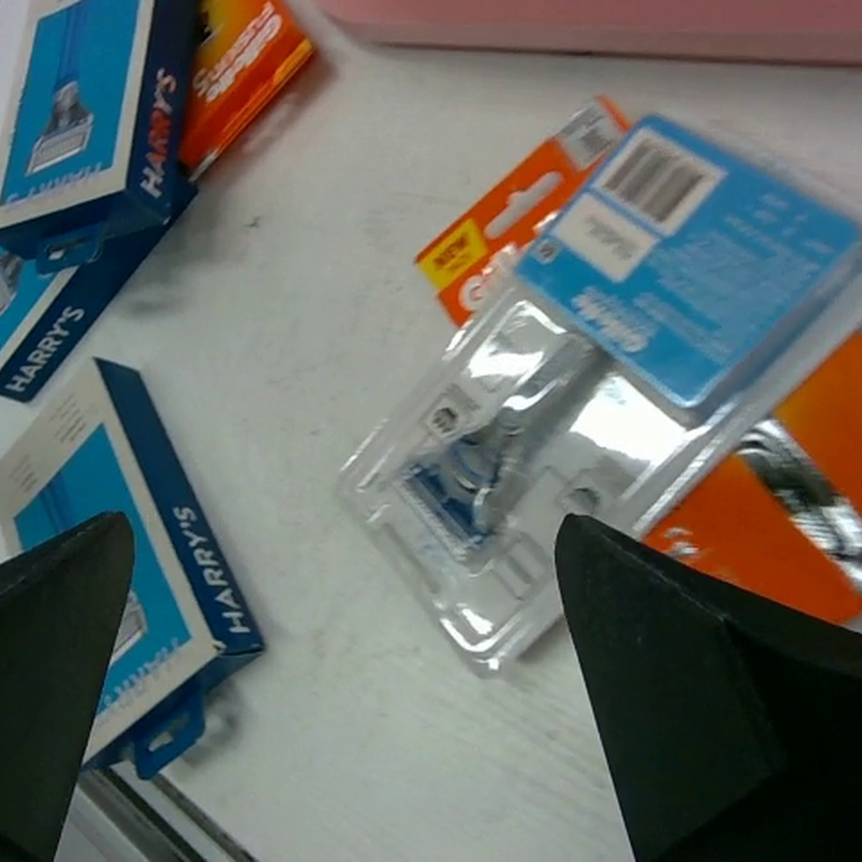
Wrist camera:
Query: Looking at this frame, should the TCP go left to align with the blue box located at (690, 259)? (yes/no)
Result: no
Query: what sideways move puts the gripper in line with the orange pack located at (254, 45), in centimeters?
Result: That's 4.7 centimeters to the left.
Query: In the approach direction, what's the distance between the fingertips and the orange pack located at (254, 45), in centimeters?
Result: The orange pack located at (254, 45) is 32.7 centimeters ahead.
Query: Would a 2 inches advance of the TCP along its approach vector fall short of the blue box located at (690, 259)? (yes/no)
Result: yes
